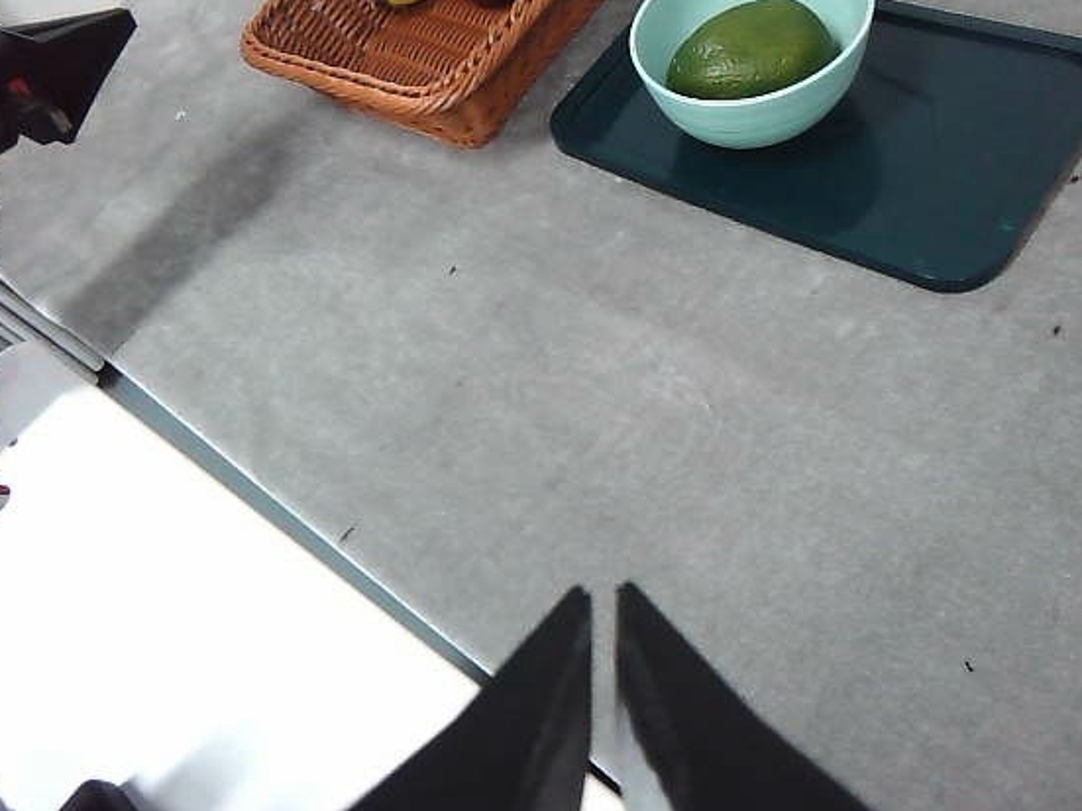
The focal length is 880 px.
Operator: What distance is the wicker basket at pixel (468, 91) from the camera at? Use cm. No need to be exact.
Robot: 47 cm from the camera.
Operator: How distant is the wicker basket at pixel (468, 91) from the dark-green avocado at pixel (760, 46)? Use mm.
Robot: Straight line: 154 mm.
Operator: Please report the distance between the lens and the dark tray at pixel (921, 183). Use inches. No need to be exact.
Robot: 17 in or so.
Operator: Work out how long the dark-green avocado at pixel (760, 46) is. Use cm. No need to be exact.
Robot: Best guess, 8 cm.
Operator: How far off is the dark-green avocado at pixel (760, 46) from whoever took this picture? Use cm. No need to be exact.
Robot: It's roughly 43 cm from the lens.
